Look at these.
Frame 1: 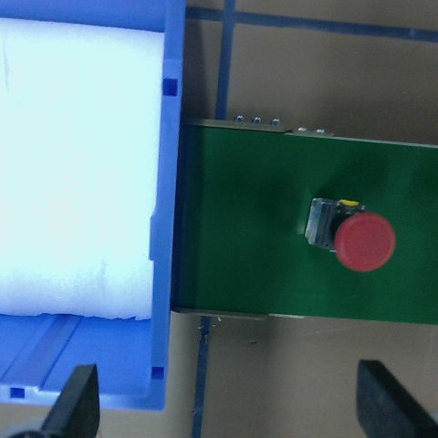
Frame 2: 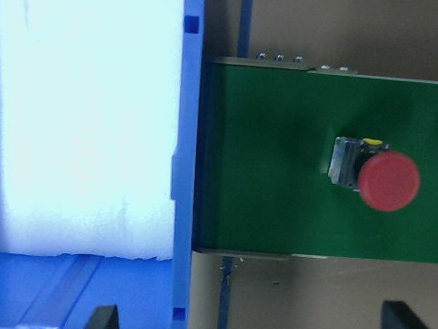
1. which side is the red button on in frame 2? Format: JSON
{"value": "right"}
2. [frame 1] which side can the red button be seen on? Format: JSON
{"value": "right"}
